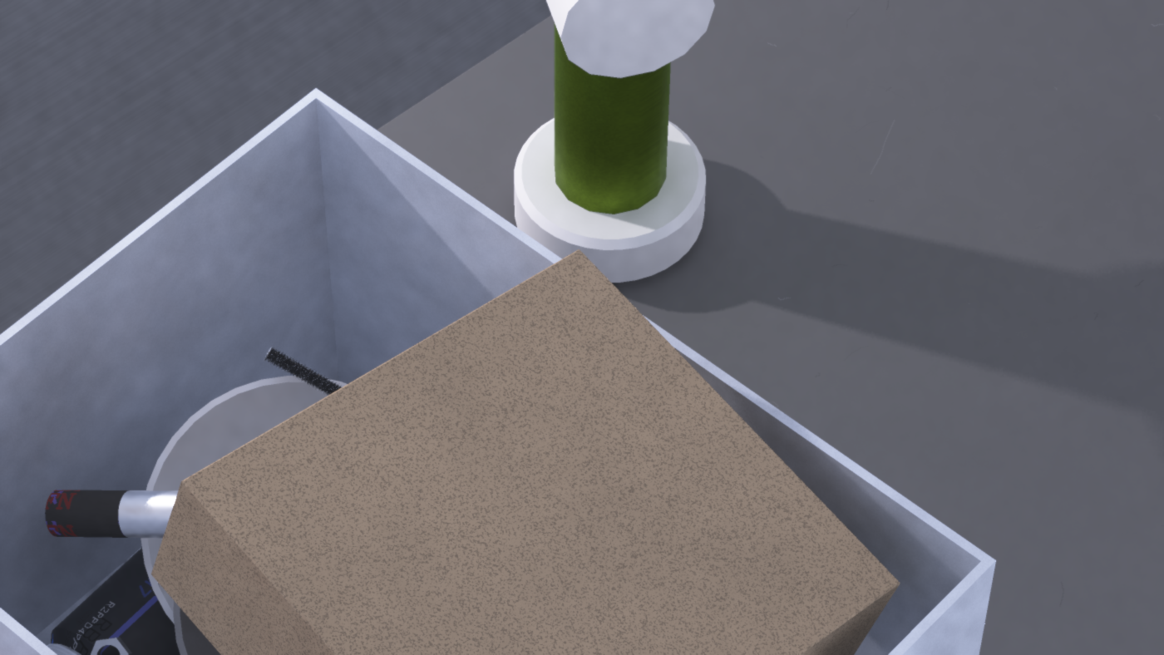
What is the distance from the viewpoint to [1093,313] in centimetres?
179.4

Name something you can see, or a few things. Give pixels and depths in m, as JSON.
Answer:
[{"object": "battery", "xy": [109, 513], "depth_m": 1.502}]

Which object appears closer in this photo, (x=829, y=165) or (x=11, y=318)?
(x=829, y=165)

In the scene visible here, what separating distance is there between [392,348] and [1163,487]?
0.397m

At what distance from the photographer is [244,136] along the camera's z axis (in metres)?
2.369

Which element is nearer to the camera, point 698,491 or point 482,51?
point 698,491

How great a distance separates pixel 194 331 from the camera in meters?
1.619

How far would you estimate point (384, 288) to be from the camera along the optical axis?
165.9cm

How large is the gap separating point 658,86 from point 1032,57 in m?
0.282

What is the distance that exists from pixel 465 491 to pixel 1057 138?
598 mm

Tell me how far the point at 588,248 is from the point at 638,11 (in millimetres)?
172

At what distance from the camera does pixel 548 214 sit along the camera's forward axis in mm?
1788

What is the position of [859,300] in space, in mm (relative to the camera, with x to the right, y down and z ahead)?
(147, -14, 1798)

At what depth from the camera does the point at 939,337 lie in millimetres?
1784

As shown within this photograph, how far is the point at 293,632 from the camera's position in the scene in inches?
52.80

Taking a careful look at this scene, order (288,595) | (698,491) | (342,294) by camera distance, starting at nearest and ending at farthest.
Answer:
(288,595) → (698,491) → (342,294)

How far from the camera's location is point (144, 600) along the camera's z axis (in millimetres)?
1561

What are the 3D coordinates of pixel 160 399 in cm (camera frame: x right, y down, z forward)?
(-20.2, 3.4, 162.9)
